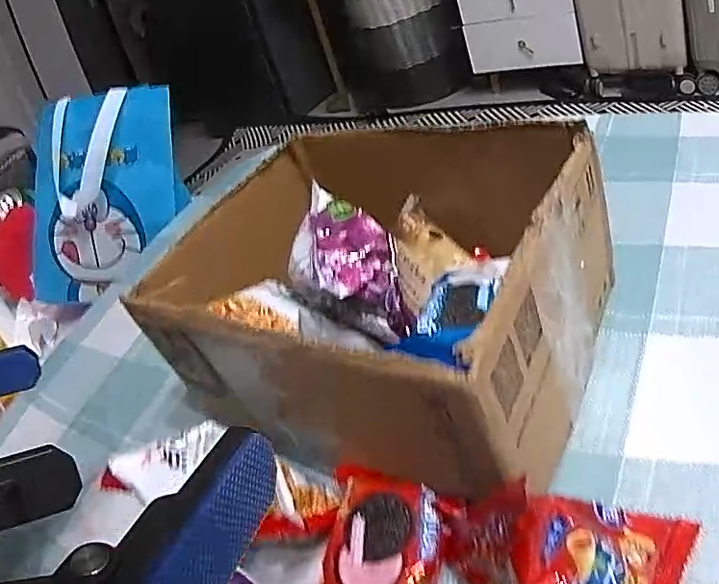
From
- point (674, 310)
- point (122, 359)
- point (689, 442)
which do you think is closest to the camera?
point (689, 442)

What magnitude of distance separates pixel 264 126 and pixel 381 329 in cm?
205.7

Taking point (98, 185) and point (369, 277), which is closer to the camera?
point (369, 277)

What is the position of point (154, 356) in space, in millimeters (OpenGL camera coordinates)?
(-161, -49, -437)

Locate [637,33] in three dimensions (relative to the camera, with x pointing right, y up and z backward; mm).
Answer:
(774, 764, -1459)

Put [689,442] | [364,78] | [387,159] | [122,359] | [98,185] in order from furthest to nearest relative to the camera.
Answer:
[364,78] → [98,185] → [122,359] → [387,159] → [689,442]

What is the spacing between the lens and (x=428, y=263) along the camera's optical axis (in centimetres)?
31.7

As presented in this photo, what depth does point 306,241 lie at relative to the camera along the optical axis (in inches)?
11.89

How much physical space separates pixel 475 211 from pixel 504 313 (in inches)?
6.18

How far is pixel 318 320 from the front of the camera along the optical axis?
0.970 ft

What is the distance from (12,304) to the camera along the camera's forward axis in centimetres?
75.6

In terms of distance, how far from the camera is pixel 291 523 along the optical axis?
9.10 inches

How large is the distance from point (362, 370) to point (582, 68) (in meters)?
1.77

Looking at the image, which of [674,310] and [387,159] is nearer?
[674,310]

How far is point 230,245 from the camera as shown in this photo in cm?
34.2

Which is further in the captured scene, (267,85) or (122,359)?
(267,85)

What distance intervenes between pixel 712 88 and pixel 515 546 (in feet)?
5.62

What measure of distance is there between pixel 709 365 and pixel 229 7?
2027mm

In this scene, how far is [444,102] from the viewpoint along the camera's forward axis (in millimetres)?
1968

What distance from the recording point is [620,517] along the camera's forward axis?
18.9 centimetres

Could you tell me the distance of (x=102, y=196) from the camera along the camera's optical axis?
2.108 ft

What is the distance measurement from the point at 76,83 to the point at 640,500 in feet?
10.72

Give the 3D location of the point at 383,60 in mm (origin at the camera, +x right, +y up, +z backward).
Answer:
(55, 783, -1910)
